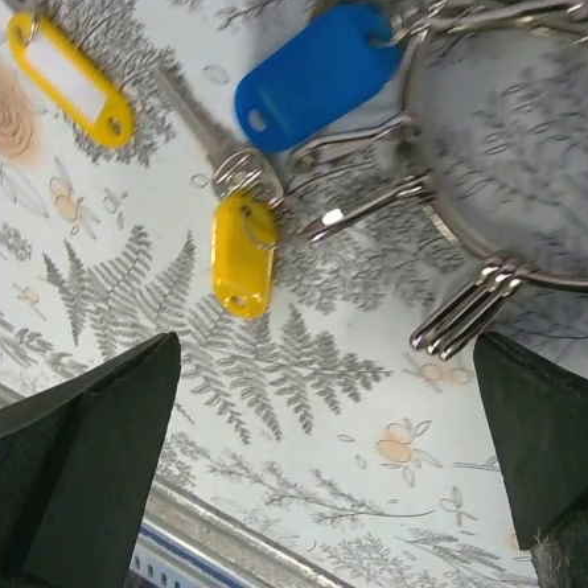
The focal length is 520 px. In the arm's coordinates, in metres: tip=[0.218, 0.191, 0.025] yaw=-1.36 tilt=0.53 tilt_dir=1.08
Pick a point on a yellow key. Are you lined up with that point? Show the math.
Yellow key: at (42, 49)
Going straight down, the gripper lands at: (355, 306)
Gap right in the picture ≈ -0.103 m
Gap up in the picture ≈ 0.072 m
Picture right, in the arm's axes = (cos(yaw), sin(yaw)) = (cos(-1.36), sin(-1.36)) = (0.209, -0.978)
Picture up, in the arm's axes = (-sin(yaw), cos(yaw)) = (0.978, 0.209)
Move = gap right × picture right + gap up × picture up = -0.103 × (0.209, -0.978) + 0.072 × (0.978, 0.209) = (0.049, 0.116) m
Target = tip + move = (0.218, 0.191) + (0.049, 0.116) = (0.267, 0.307) m
Distance to move = √(0.049² + 0.116²) = 0.126 m
Lined up (within 0.02 m)? 0.126 ≥ 0.02, so no
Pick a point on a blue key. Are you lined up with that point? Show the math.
Blue key: at (340, 60)
Going straight down, the gripper lands at: (355, 306)
Gap right in the picture ≈ -0.003 m
Gap up in the picture ≈ 0.074 m
Picture right, in the arm's axes = (cos(yaw), sin(yaw)) = (cos(-1.36), sin(-1.36)) = (0.209, -0.978)
Picture up, in the arm's axes = (-sin(yaw), cos(yaw)) = (0.978, 0.209)
Move = gap right × picture right + gap up × picture up = -0.003 × (0.209, -0.978) + 0.074 × (0.978, 0.209) = (0.072, 0.018) m
Target = tip + move = (0.218, 0.191) + (0.072, 0.018) = (0.290, 0.209) m
Distance to move = √(0.072² + 0.018²) = 0.074 m
Lined up (within 0.02 m)? 0.074 ≥ 0.02, so no
